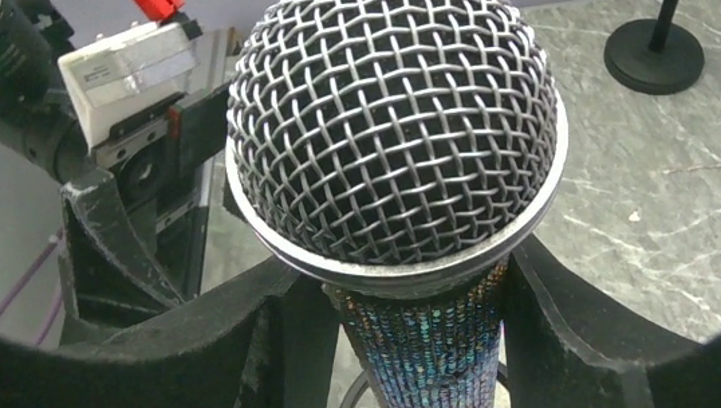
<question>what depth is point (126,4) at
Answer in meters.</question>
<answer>around 0.763 m</answer>
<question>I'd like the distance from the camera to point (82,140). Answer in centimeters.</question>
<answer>around 34.9 cm</answer>
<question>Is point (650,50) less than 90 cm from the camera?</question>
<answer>yes</answer>
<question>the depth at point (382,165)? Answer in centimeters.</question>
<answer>around 7.5 cm</answer>
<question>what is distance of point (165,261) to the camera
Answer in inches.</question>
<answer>around 24.2 in</answer>
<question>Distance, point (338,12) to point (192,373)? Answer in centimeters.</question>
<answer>around 4.9 cm</answer>
